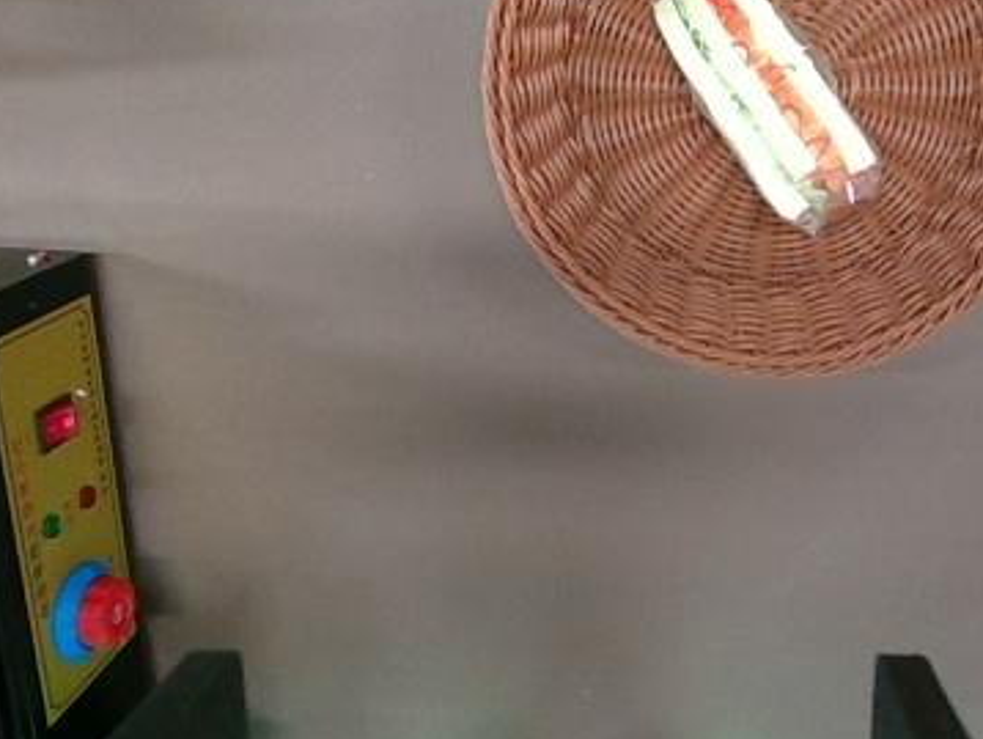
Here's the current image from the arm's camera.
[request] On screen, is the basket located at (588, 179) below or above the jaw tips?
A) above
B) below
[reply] A)
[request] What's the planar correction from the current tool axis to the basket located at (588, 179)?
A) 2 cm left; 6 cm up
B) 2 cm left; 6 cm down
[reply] A)
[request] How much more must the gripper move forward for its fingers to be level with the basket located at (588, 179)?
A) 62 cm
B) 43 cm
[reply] B)
